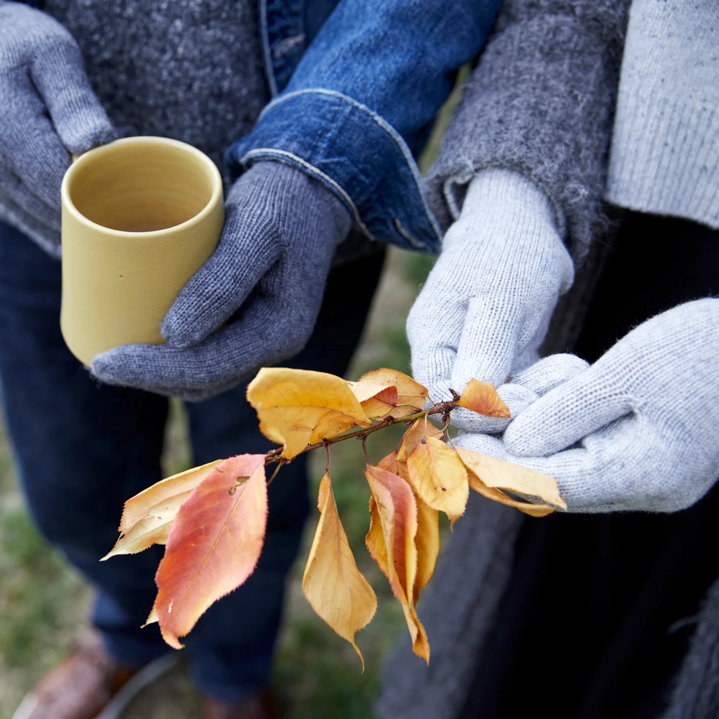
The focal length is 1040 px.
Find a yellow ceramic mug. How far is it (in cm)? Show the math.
Position in the image: (133, 238)
Opposite edges: (85, 363), (172, 139)
Apparent size = √((172 - 85)² + (363 - 139)²) = 240 px
Real size ≈ 12.1 cm
Distance from the camera = focal length × real size / apparent size = 1040 × 12.1 / 240 = 52.4 cm
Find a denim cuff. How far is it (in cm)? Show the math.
Position in the image: (346, 161)
Opposite edges: (266, 108), (440, 230)
Apparent size = √((440 - 266)² + (230 - 108)²) = 213 px
Real size ≈ 11.4 cm
Distance from the camera = focal length × real size / apparent size = 1040 × 11.4 / 213 = 55.7 cm
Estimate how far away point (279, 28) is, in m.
0.572
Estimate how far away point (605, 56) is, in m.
0.552
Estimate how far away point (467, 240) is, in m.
0.526
